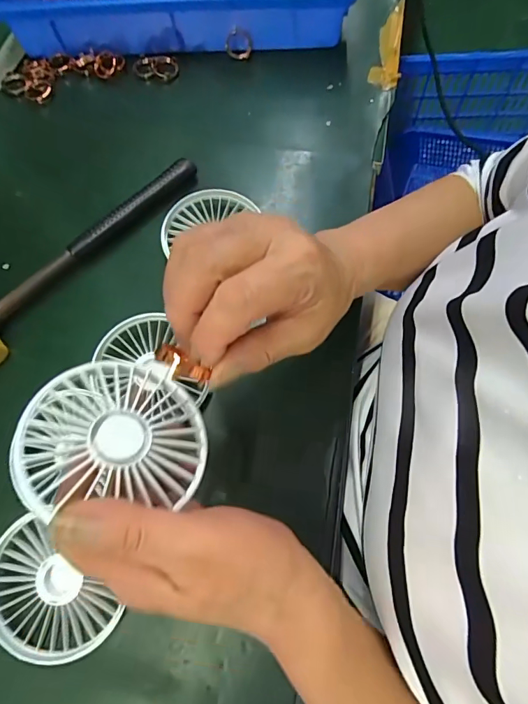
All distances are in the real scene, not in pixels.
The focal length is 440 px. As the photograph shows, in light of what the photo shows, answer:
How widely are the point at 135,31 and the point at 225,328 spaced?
1.330 ft

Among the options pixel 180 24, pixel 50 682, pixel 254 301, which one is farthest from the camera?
pixel 180 24

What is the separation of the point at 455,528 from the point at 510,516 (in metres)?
0.027

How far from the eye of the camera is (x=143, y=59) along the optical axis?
1.439 ft

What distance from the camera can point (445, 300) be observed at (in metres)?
0.243

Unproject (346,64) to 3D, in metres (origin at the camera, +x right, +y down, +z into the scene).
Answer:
(0.088, -0.311, 0.447)

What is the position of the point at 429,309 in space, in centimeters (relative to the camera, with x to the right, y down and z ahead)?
(9.6, -2.6, 25.0)

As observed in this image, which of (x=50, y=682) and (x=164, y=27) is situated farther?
(x=164, y=27)

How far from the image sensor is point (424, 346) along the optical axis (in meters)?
0.245

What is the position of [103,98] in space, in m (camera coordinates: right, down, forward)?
(-0.169, -0.269, 0.441)

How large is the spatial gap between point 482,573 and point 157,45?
1.714 feet

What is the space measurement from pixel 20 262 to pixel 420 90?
981 mm

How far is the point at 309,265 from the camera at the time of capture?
19.8cm

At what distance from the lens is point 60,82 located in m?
0.444

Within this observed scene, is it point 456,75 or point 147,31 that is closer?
point 147,31

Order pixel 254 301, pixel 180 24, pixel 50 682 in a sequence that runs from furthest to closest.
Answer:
pixel 180 24
pixel 50 682
pixel 254 301

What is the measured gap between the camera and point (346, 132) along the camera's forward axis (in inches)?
16.24

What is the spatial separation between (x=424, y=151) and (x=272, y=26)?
80.8 cm

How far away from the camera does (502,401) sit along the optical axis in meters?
0.192

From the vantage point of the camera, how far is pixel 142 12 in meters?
0.398

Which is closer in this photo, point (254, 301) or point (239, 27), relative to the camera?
point (254, 301)

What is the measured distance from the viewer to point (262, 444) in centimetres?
37.7

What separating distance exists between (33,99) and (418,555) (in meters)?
0.518
